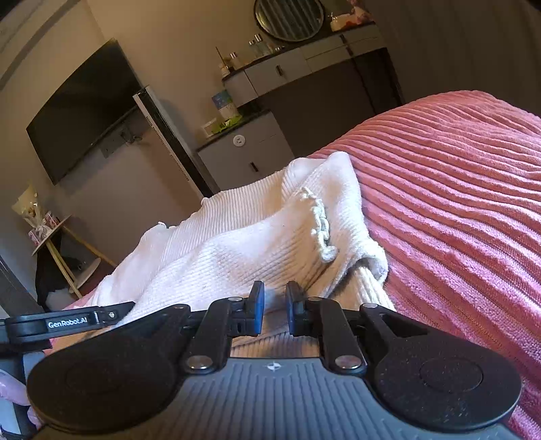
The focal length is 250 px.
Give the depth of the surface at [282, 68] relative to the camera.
approx. 98.2 cm
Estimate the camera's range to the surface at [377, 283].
approx. 11.7 cm
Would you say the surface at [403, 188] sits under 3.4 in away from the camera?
no
